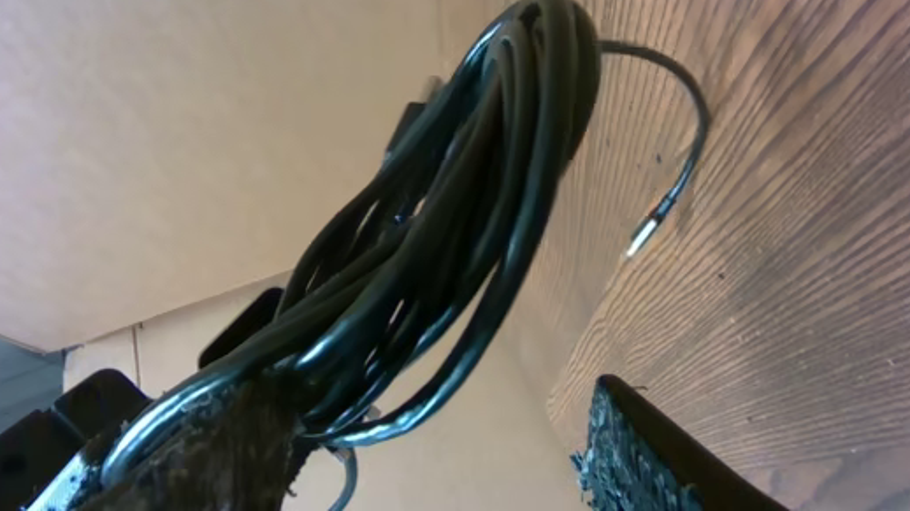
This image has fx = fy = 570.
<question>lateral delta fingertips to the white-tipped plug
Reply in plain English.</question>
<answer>Looks like 13.1 centimeters to the right.</answer>
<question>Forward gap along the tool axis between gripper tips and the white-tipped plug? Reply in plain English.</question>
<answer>About 25.9 centimeters.</answer>
